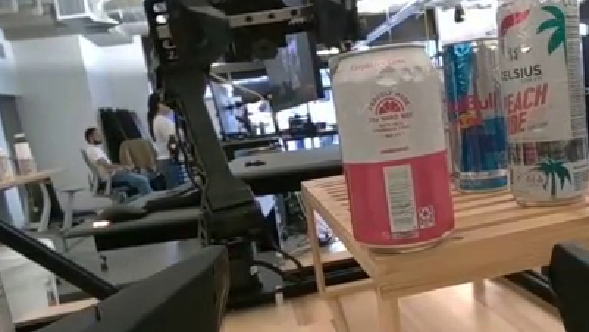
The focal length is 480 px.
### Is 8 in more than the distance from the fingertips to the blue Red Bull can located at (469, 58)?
No.

